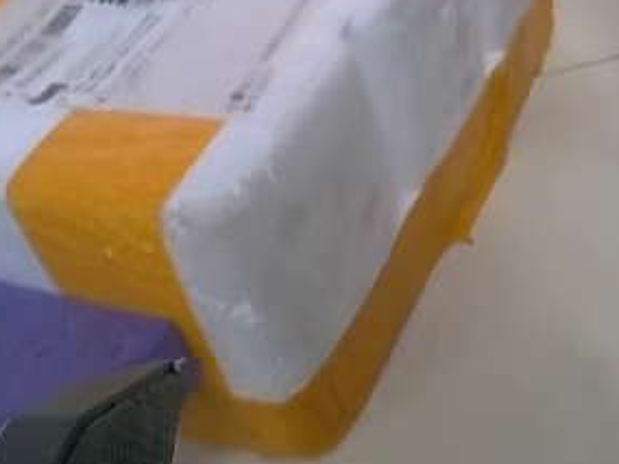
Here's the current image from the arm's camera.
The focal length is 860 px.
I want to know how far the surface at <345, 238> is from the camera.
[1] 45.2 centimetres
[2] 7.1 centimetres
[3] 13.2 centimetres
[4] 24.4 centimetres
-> 4
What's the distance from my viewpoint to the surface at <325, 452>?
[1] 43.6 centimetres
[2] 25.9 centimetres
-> 2
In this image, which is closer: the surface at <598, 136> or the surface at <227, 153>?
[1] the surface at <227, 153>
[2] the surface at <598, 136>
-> 1
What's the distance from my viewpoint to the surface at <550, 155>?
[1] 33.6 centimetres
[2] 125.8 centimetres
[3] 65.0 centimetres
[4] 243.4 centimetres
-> 1
